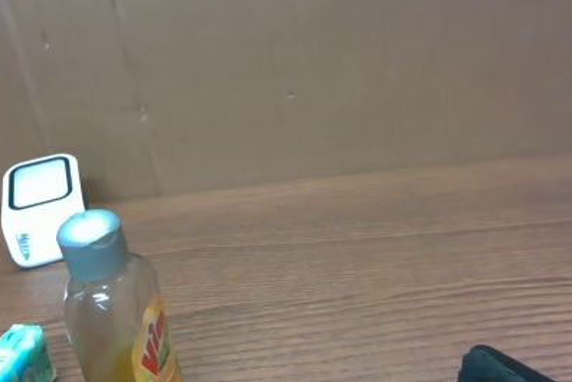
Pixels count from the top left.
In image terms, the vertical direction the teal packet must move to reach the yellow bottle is up.
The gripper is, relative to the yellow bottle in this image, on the right.
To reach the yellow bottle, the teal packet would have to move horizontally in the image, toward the right.
